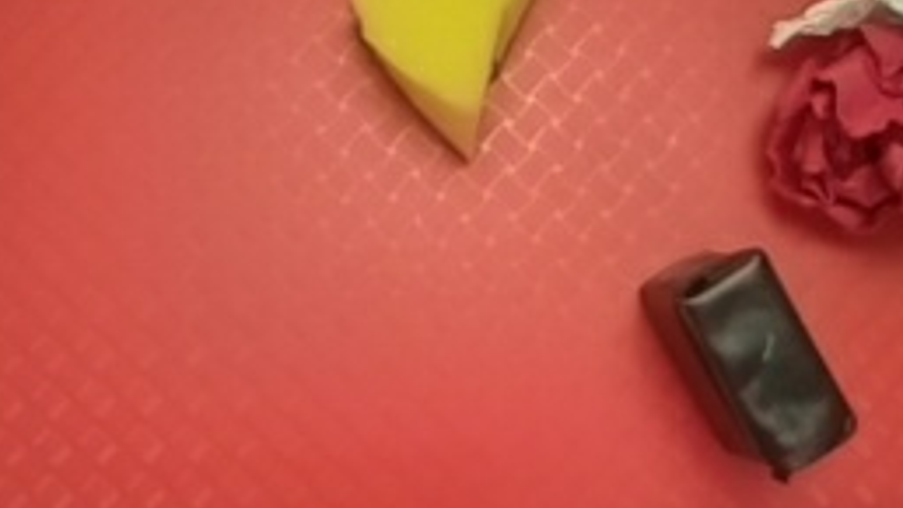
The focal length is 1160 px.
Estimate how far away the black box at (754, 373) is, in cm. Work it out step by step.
Physical size ≈ 5.1 cm
Edge pixels: (692, 259), (806, 468)
Size in pixels = √((806 − 692)² + (468 − 259)²) = 238 px
Distance from the camera = focal length × physical size / size in pixels = 1160 × 5.1 / 238 = 24.9 cm
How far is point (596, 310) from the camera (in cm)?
28.6
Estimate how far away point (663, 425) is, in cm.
28.4
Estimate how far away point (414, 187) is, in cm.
28.6
